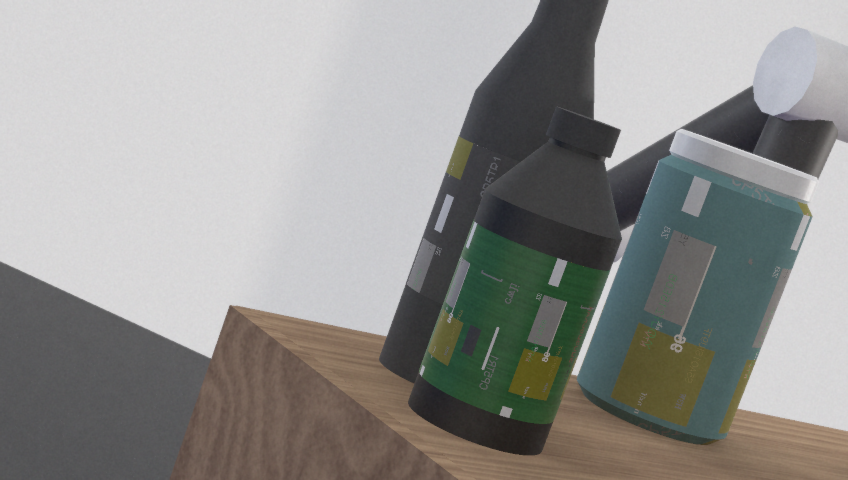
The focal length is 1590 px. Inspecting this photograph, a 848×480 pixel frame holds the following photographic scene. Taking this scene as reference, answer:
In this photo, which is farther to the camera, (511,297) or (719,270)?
(719,270)

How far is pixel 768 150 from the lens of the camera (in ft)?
4.105

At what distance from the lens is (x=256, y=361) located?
2.440ft

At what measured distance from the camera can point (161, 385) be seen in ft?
17.498

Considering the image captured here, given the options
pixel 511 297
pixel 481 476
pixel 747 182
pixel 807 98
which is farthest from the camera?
pixel 807 98

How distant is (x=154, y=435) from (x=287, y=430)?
4.171m

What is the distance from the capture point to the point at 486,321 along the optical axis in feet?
2.213

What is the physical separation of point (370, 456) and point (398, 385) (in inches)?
3.09

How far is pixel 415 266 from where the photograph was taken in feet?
2.495

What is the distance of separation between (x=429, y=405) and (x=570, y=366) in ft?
0.208

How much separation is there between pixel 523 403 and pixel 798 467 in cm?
26.6

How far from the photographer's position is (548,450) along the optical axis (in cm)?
71.3

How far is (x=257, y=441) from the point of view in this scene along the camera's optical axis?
72.9cm

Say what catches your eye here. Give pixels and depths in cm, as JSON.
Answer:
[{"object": "bottle", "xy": [524, 293], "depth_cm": 67.0}]

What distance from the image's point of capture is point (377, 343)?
2.653ft

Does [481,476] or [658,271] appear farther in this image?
[658,271]

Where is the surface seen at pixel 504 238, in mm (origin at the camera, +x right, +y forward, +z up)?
(34, 673, 1)

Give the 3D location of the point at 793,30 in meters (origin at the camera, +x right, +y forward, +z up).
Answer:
(0.288, 1.242, 0.163)
